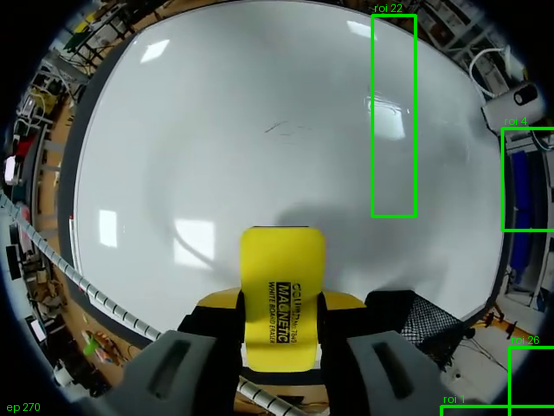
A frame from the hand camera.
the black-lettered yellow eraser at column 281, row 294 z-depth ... 4 inches
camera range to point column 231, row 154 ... 6 inches
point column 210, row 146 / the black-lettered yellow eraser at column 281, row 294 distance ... 6 inches
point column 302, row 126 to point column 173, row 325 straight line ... 11 inches
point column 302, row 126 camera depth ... 6 inches
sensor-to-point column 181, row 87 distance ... 6 inches
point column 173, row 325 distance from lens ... 6 inches
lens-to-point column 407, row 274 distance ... 6 inches
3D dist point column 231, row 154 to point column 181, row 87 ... 5 inches
